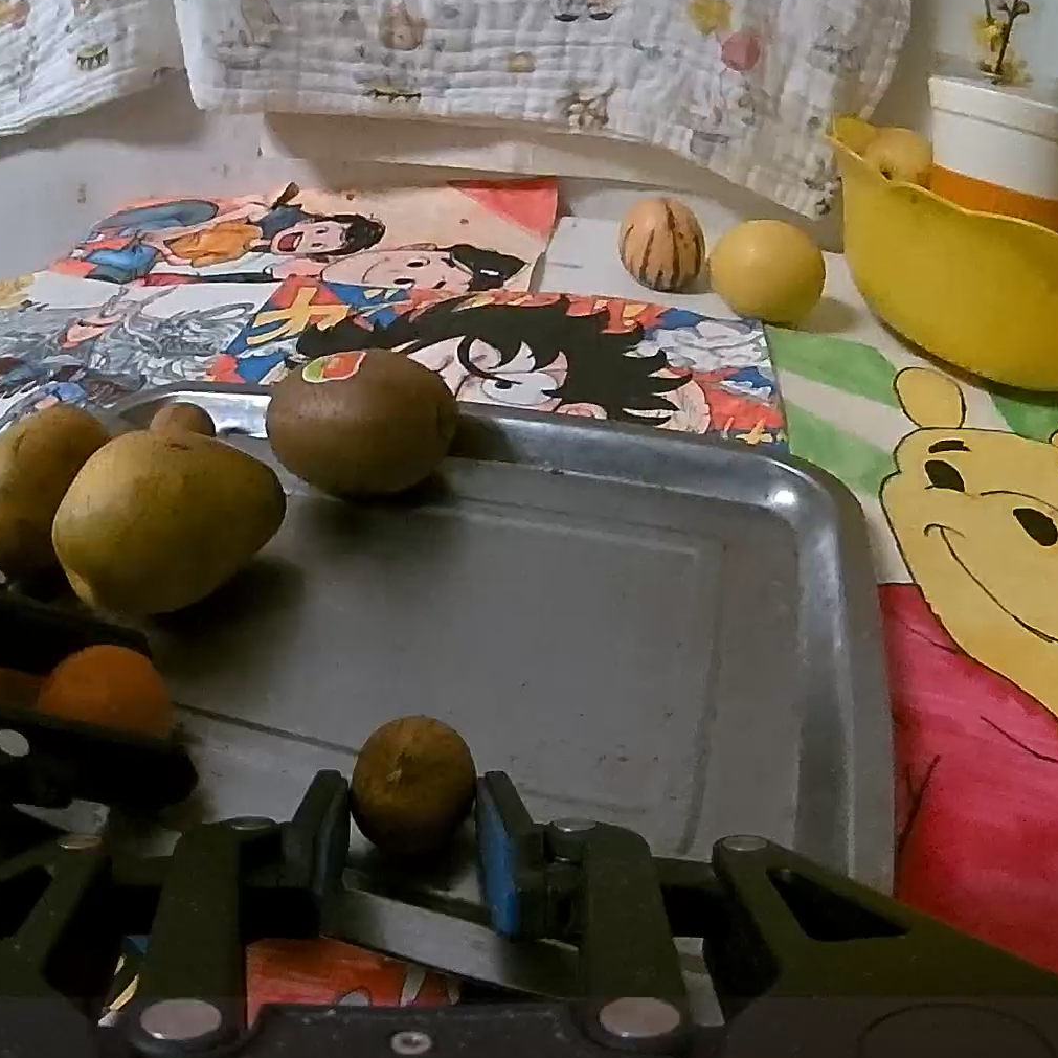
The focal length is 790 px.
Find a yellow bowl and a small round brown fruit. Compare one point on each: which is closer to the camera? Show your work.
Yellow bowl: at (990, 304), depth ≈ 27.1 cm
Small round brown fruit: at (411, 797), depth ≈ 14.1 cm
Comparison: 14.1 < 27.1
Answer: small round brown fruit
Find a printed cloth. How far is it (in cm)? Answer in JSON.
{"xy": [404, 0], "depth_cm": 38.4}
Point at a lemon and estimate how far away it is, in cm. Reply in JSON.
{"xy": [765, 269], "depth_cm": 33.8}
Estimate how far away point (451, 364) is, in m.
0.340
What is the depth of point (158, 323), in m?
0.407
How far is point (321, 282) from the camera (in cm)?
41.9
